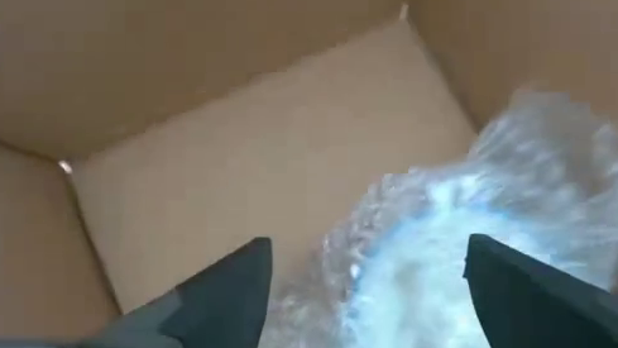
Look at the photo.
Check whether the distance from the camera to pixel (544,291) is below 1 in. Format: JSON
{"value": false}
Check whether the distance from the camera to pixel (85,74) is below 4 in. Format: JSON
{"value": false}
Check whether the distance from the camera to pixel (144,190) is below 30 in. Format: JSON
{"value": true}
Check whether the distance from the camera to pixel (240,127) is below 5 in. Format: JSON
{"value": false}
